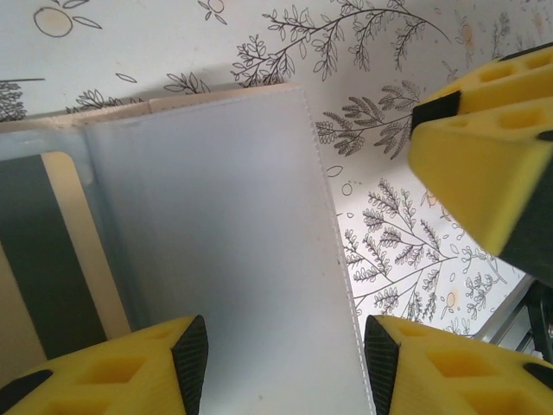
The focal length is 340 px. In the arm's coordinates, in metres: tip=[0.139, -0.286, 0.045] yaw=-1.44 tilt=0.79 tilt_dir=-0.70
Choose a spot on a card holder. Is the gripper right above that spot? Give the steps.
Card holder: pixel (225, 243)
Spot straight below the gripper: (237, 311)
Offset right in the image ≈ -0.005 m
Offset up in the image ≈ 0.024 m
Image right, in the arm's axes = (cos(yaw), sin(yaw)) = (cos(-1.44), sin(-1.44)) = (0.130, -0.991)
Image up, in the arm's axes = (-sin(yaw), cos(yaw)) = (0.991, 0.130)
Move = offset right · image right + offset up · image up = -0.005 · (0.130, -0.991) + 0.024 · (0.991, 0.130) = (0.023, 0.008) m
Goal = tip + move = (0.139, -0.286) + (0.023, 0.008) = (0.162, -0.278) m
Length of the move = √(0.023² + 0.008²) = 0.024 m
Lined up (within 0.02 m)? 0.024 ≥ 0.02, so no
